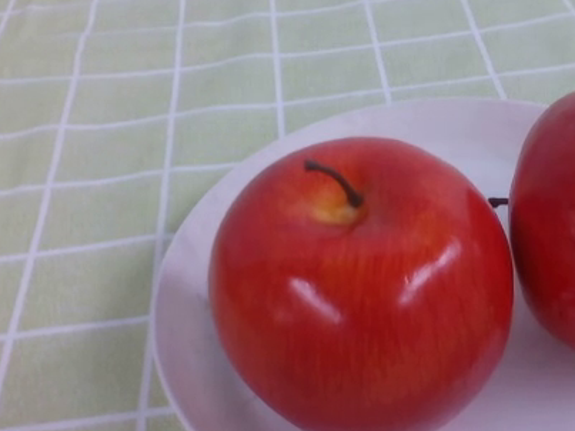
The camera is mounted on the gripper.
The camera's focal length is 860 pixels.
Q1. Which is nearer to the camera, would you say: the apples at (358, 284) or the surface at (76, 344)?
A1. apples at (358, 284)

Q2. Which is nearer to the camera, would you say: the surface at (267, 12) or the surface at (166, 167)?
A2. surface at (166, 167)

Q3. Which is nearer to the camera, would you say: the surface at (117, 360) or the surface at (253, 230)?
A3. surface at (253, 230)

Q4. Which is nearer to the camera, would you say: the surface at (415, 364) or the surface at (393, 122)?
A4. surface at (415, 364)

